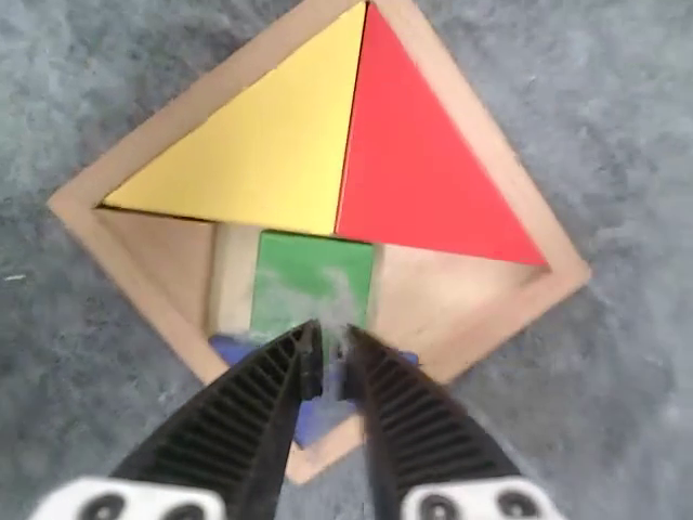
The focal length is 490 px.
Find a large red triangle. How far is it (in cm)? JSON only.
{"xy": [417, 190], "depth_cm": 15.3}
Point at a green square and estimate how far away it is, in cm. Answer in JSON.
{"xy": [309, 276], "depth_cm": 15.3}
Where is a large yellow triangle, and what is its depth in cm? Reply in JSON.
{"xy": [261, 165], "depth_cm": 14.7}
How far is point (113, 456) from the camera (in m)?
0.166
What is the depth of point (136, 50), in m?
0.146
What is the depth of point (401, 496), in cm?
7.8
